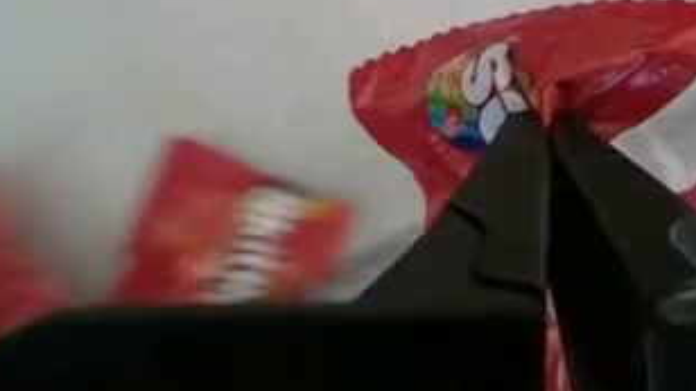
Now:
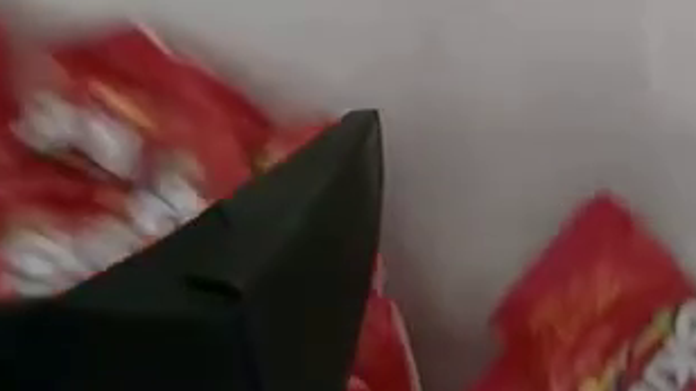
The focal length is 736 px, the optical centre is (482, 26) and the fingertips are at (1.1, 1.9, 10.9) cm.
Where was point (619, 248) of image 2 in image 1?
[204, 171]
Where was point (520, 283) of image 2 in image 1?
[135, 221]
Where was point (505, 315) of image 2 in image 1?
[127, 245]
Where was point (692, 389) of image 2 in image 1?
[282, 240]
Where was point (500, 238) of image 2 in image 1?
[117, 200]
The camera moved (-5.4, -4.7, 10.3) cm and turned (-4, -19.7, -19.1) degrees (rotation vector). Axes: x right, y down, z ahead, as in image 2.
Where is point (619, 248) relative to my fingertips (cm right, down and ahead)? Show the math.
In image 1: (204, 171)
Lens distortion: small
With the camera's turn undone = (204, 171) rotated by (4, 19.7, 19.1) degrees = (445, 60)
Disparity in y = 60 - 248 = -188 px
Pixels from centre = 60 - 26 = 34 px
Depth = (focal length * move down - pixels from centre * move ahead) / disparity = (736 * (-4.7) - 34 * 10.3) / (-188) = (-3459.2 - 350.2) / (-188) = -3809.4 / (-188) = 20.3 cm
Right of the camera = (x - centre x) * depth / focal length = (619 - 482) * 20.3 / 736 = 3.8 cm
Down from the camera = (y - centre y) * depth / focal length = (248 - 26) * 20.3 / 736 = 6.1 cm
From the fingertips = (right, down, depth) - fingertips = (3.8, 6.1, 20.3) - (1.1, 1.9, 10.9) = (2.7, 4.2, 9.4) cm
Would closing now pinch that exact spot? no
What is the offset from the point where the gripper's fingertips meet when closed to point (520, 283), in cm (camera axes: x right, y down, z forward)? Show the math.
In image 1: (135, 221)
Lens distortion: small
With the camera's turn undone = (135, 221) rotated by (4, 19.7, 19.1) degrees = (378, 80)
Disparity in y = 80 - 283 = -203 px
Pixels from centre = 80 - 26 = 54 px
Depth = (focal length * move down - pixels from centre * move ahead) / disparity = (736 * (-4.7) - 54 * 10.3) / (-203) = (-3459.2 - 556.2) / (-203) = -4015.4 / (-203) = 19.8 cm
Right of the camera = (x - centre x) * depth / focal length = (520 - 482) * 19.8 / 736 = 1.0 cm
Down from the camera = (y - centre y) * depth / focal length = (283 - 26) * 19.8 / 736 = 6.9 cm
From the fingertips = (right, down, depth) - fingertips = (1.0, 6.9, 19.8) - (1.1, 1.9, 10.9) = (-0.1, 5.0, 8.9) cm
Would closing now pinch that exact spot? no
